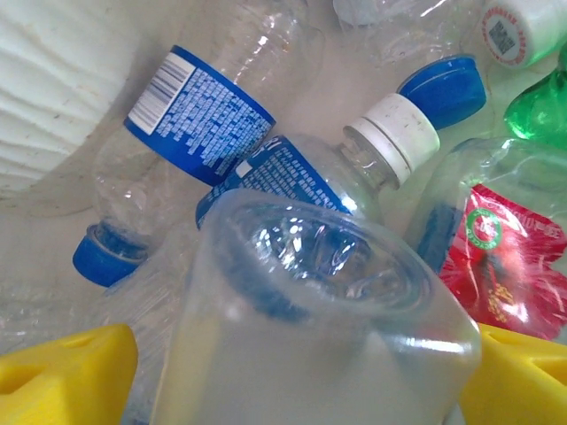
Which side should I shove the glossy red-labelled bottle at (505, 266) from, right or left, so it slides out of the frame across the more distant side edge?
right

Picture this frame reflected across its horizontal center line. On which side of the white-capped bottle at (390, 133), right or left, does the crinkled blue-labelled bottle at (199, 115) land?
left

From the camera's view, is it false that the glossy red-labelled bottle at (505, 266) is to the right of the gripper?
no

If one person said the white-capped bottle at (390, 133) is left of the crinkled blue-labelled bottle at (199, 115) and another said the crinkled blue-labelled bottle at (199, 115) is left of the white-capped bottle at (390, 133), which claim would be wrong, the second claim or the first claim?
the first claim

